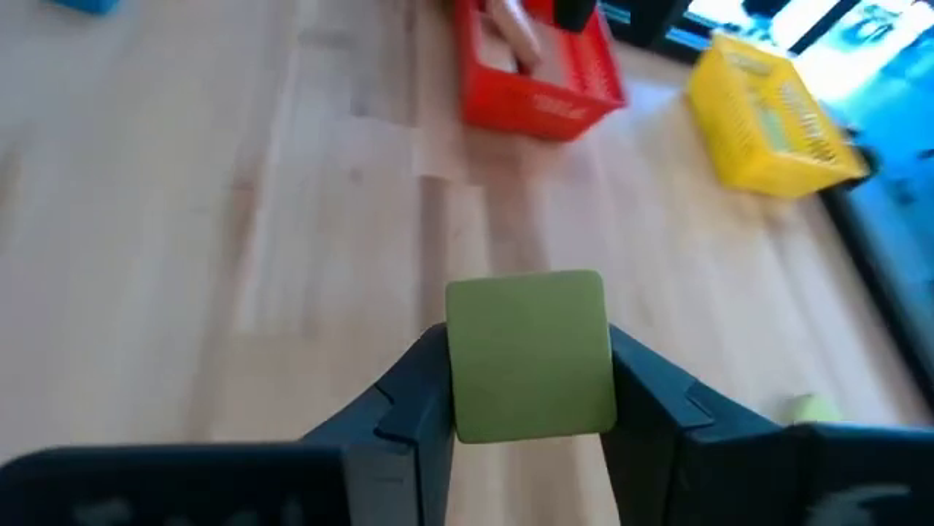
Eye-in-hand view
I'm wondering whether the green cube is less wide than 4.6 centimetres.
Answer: Yes
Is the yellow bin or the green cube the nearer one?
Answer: The green cube
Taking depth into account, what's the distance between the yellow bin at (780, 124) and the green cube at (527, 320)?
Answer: Approx. 50.3 centimetres
